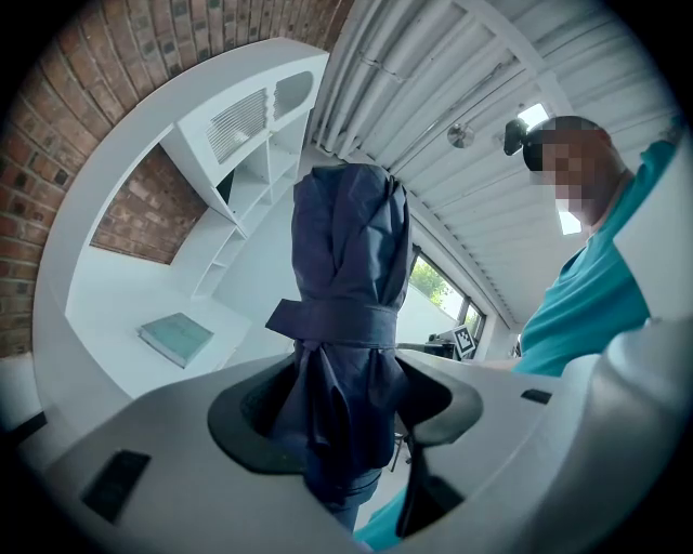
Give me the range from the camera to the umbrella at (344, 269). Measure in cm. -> 9.9
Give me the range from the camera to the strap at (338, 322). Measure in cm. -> 9.5
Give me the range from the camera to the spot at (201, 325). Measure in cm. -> 58.3
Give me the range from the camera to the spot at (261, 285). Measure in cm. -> 140.2
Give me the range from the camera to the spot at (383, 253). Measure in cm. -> 10.0
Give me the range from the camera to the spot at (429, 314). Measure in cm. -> 255.2
